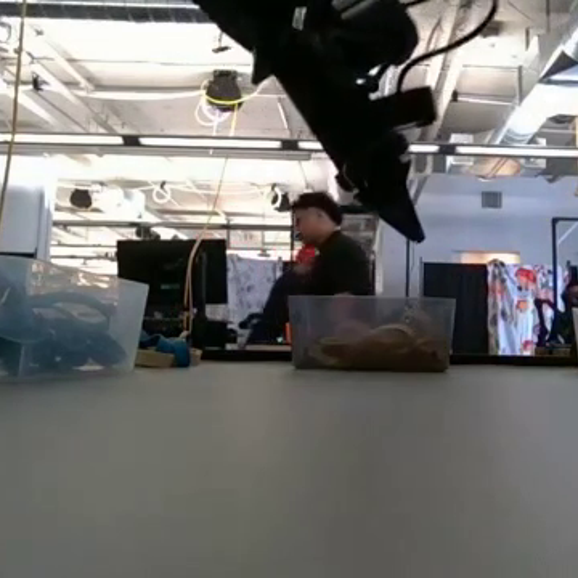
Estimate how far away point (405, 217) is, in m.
0.48
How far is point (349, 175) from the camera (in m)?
0.41
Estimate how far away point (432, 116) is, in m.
0.47
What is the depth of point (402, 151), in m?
0.41
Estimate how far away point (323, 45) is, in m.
0.46
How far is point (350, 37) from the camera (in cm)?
46.7
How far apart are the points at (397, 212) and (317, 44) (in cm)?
16.2
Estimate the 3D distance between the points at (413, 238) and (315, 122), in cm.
13.6
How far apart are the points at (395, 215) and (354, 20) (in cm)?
17.8
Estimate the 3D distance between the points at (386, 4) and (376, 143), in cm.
16.2
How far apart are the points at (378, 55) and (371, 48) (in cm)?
1.0
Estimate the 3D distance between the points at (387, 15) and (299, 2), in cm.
8.1
